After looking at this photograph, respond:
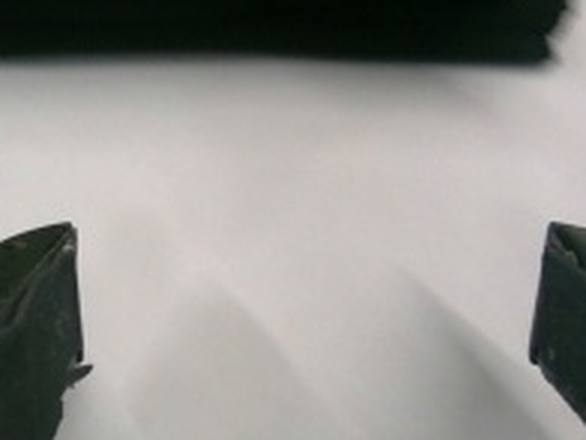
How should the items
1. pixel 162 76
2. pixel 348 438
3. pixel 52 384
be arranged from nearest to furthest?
pixel 52 384 → pixel 348 438 → pixel 162 76

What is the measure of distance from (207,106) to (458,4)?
0.06 meters

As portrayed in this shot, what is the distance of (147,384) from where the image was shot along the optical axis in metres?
0.12

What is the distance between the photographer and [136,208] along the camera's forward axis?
135mm

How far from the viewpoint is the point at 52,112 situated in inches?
5.85

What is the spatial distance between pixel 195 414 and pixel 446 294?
52mm

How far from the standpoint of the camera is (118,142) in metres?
0.14

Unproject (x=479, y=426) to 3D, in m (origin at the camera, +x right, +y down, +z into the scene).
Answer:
(0.032, 0.036, 0.114)

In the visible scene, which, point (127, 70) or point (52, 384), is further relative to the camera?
point (127, 70)

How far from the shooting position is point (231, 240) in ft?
0.43

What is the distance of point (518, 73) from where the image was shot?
6.17 inches

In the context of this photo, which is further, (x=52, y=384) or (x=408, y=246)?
(x=408, y=246)

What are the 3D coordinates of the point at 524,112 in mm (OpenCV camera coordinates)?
(52, -24, 150)

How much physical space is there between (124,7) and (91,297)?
0.07 meters

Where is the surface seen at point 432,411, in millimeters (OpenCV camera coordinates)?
(24, 34, 115)

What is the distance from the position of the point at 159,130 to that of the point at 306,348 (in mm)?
60

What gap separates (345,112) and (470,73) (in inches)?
1.27

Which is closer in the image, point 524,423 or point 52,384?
point 52,384

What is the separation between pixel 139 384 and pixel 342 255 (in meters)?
0.05

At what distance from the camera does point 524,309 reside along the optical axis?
0.12m

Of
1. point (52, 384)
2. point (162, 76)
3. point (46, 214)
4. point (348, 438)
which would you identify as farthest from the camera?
point (162, 76)

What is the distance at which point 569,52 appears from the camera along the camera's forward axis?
0.527 feet

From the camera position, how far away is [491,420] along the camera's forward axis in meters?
0.12
